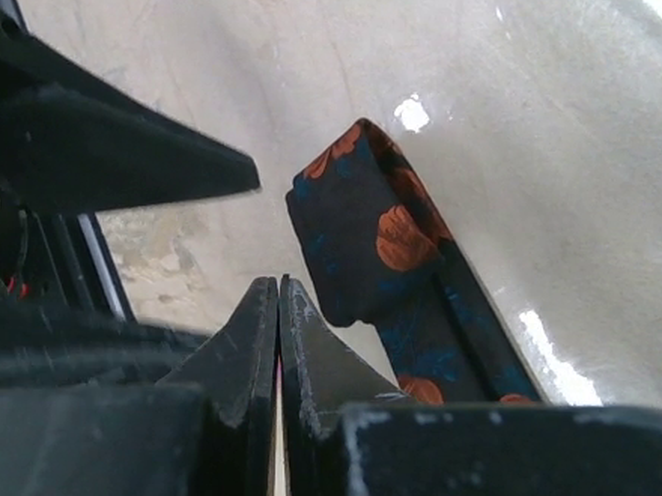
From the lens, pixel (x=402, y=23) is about 244 mm away.
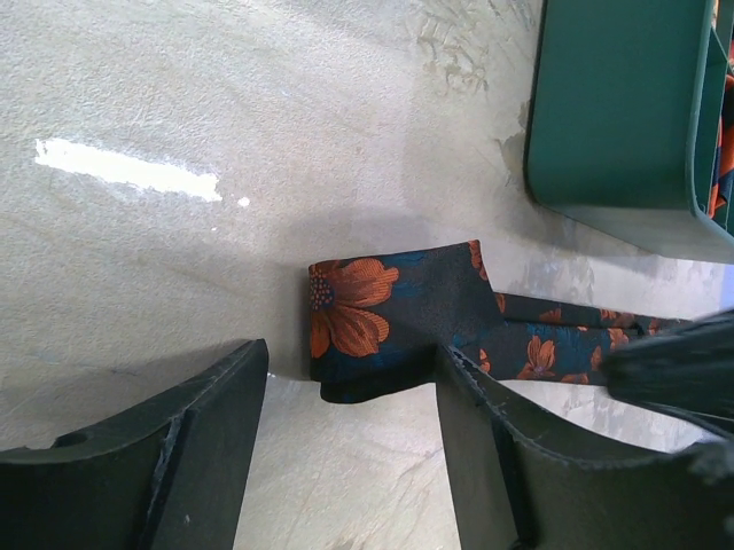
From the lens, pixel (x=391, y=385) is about 147 mm away.
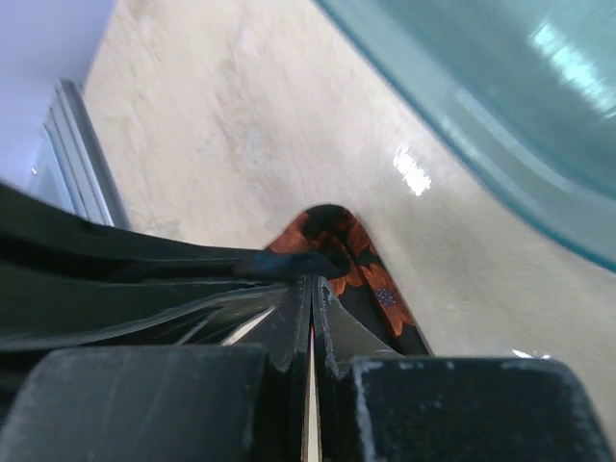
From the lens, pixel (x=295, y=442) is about 64 mm away.
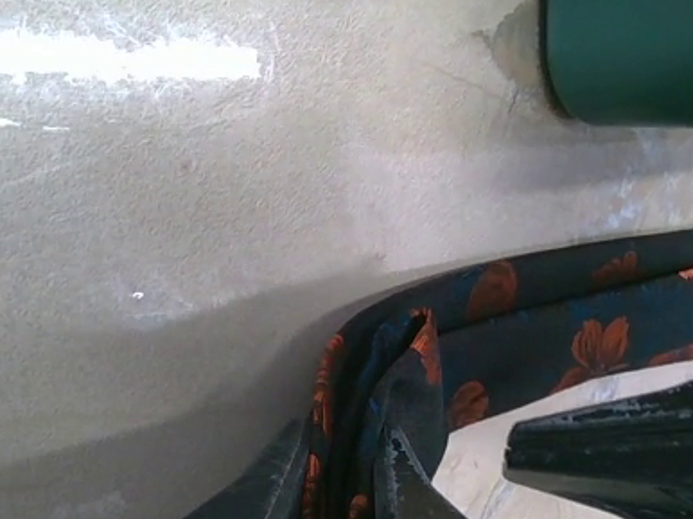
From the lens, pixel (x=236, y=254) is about 162 mm away.
